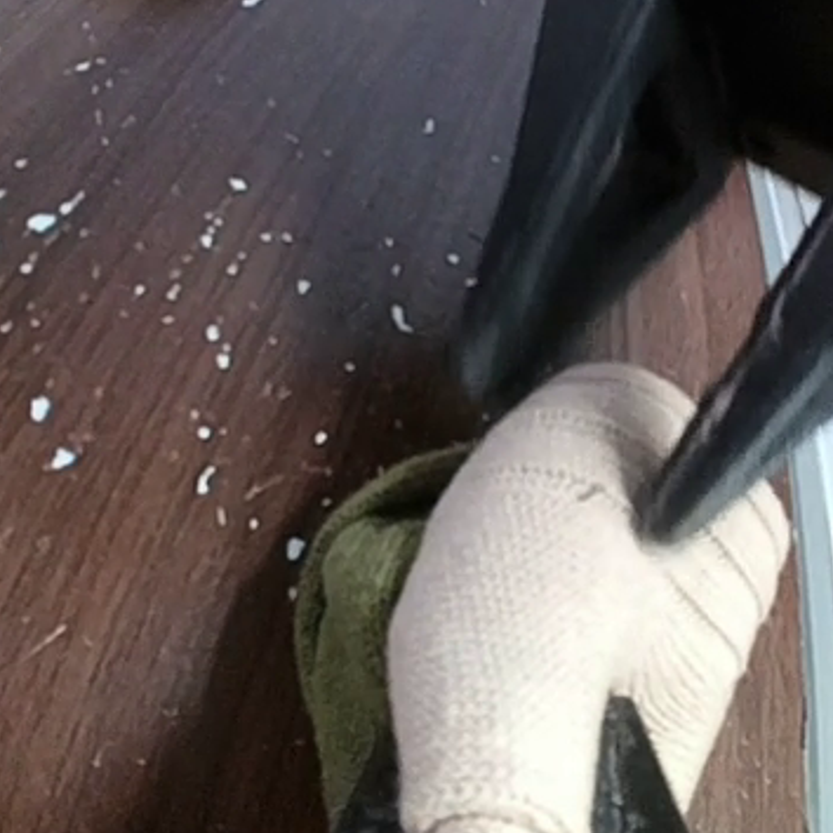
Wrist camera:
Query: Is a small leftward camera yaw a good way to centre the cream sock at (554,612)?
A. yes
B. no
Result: B
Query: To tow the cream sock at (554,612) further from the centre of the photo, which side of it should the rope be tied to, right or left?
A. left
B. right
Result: B
